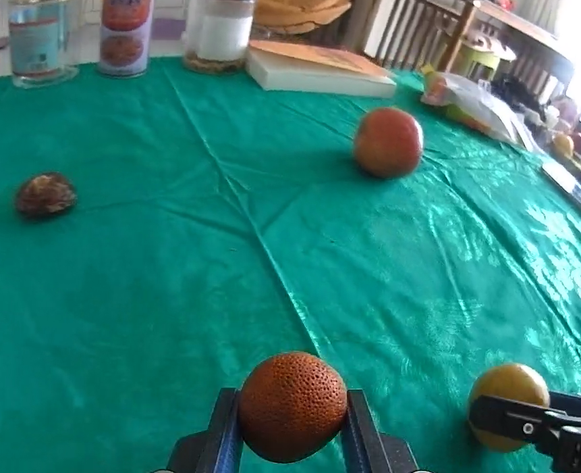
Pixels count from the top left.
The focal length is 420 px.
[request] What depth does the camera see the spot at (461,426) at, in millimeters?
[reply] 211 mm
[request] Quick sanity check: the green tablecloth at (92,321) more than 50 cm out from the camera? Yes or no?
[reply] no
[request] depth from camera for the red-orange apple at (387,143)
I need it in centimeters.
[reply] 35.5 cm
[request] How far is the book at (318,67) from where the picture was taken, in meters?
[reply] 0.524 m
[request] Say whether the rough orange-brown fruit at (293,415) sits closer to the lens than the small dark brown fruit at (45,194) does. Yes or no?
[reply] yes
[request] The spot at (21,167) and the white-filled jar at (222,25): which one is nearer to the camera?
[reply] the spot at (21,167)
